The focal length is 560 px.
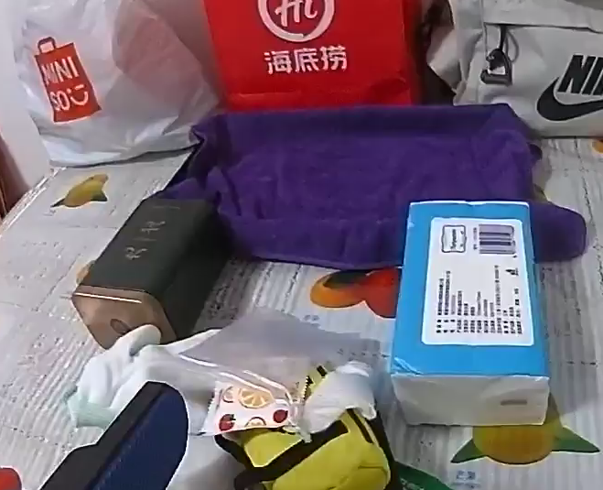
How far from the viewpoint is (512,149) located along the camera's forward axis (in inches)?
18.90

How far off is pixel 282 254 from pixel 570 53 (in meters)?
0.344

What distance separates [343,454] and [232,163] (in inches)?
16.16

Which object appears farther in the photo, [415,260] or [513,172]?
[513,172]

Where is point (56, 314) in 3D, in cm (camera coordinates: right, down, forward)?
(-22.8, 6.3, 48.4)

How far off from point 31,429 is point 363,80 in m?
0.469

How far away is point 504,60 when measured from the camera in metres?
0.529

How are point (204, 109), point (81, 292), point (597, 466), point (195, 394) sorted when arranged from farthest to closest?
point (204, 109) → point (81, 292) → point (195, 394) → point (597, 466)

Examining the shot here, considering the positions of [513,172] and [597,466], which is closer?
[597,466]

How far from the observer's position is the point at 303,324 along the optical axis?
16.05 inches

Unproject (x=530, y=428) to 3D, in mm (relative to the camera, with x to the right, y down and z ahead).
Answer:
(134, 113, 309)

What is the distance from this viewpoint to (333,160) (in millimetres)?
583

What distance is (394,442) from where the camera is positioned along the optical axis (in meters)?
0.325

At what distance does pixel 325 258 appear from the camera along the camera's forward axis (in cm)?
45.2

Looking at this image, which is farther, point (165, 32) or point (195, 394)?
point (165, 32)

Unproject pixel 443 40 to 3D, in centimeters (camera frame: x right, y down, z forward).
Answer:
(15.0, -22.5, 57.9)

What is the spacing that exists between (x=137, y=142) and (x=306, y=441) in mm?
472

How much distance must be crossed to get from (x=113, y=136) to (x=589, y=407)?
1.873 feet

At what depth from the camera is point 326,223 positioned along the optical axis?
1.466ft

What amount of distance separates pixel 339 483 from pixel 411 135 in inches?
16.34

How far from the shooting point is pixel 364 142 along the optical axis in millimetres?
599

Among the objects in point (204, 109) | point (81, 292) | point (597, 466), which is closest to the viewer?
point (597, 466)

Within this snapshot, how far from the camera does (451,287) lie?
1.098 feet
